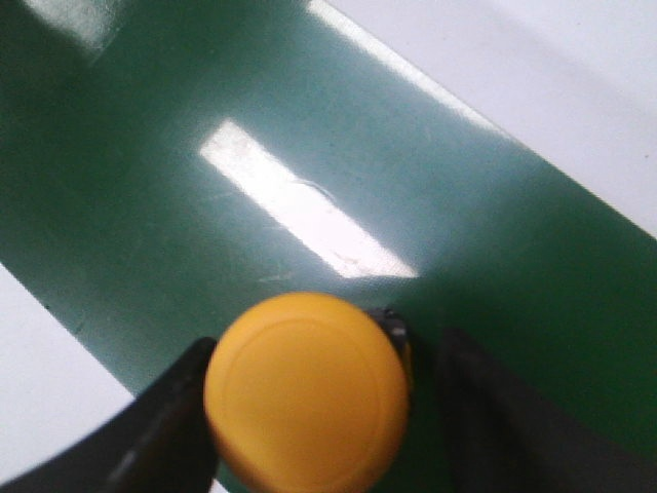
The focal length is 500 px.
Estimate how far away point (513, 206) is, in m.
0.163
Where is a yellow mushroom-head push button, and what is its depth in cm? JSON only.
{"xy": [306, 392], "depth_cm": 9.2}
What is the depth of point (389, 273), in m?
0.166
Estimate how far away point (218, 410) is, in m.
0.088
